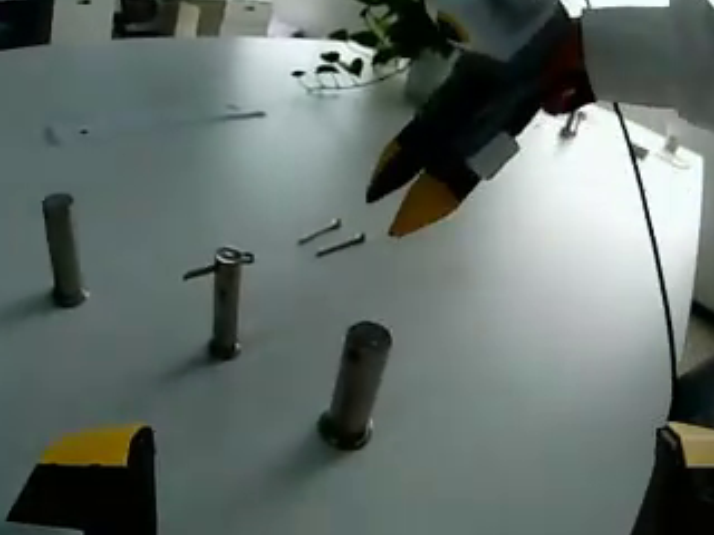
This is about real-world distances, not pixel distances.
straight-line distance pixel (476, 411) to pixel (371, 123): 20.2 in
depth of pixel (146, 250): 12.2 in
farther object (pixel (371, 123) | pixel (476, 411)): Pixel (371, 123)
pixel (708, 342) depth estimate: 70.5 in
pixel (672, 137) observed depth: 52.3 in
